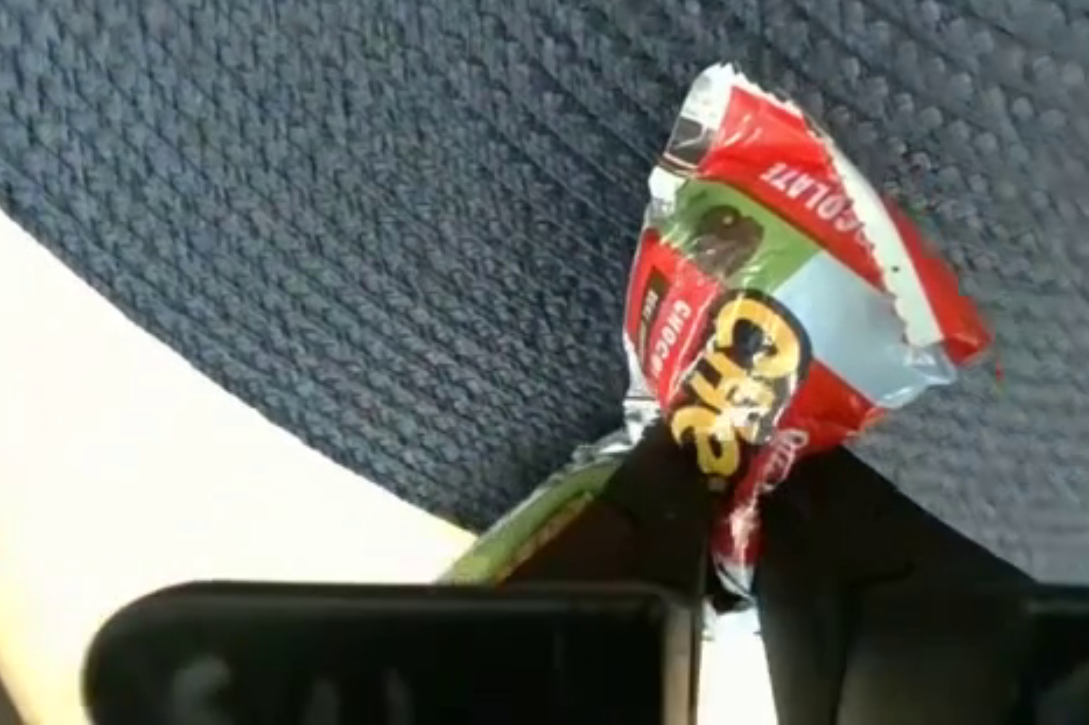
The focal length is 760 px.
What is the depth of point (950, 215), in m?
0.093
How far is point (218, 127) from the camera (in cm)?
9.4
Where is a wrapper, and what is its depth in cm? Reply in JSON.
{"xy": [801, 315], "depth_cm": 8.1}
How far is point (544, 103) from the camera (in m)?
0.090
